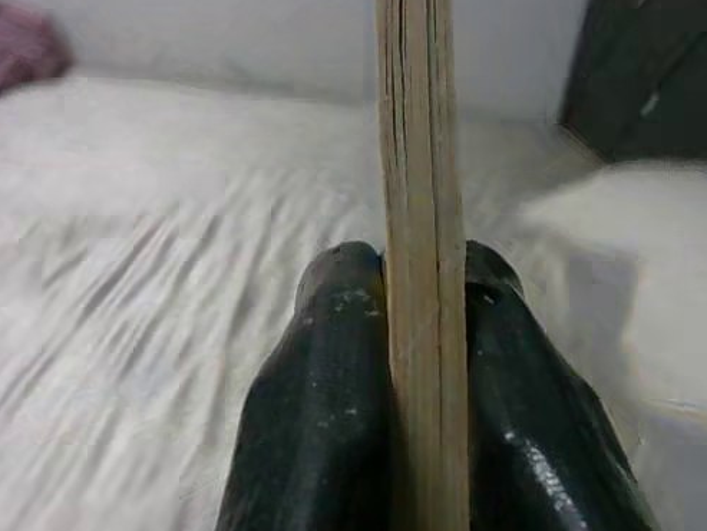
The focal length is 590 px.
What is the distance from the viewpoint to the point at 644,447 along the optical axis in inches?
18.42

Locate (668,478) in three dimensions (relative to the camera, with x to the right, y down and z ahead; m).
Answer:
(0.230, 0.155, 0.427)

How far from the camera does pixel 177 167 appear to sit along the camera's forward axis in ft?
3.041

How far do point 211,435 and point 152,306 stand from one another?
187 millimetres

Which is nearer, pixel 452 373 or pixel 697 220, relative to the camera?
pixel 452 373

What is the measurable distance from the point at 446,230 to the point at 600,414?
2.5 cm

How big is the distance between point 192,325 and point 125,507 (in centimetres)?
20.4

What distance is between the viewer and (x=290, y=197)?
870 mm

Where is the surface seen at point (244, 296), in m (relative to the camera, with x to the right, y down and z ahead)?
(-0.115, 0.031, 0.620)

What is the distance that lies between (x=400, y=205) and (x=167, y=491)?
1.295 ft

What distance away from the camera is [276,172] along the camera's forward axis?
37.69 inches

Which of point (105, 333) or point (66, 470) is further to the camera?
point (105, 333)

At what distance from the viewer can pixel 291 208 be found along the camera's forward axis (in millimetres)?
833

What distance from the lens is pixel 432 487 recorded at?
6.2 cm

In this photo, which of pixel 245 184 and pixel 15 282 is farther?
pixel 245 184

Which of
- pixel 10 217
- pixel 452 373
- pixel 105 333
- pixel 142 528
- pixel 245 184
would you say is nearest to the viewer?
pixel 452 373

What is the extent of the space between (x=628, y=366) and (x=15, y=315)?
55.4cm

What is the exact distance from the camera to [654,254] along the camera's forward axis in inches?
20.95

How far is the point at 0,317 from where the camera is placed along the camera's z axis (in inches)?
21.47

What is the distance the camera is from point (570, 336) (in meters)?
0.627

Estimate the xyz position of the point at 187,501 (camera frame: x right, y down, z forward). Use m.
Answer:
(-0.111, 0.157, 0.398)

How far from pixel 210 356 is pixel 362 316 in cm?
48.4

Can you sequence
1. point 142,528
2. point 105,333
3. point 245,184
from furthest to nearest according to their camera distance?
point 245,184 → point 105,333 → point 142,528
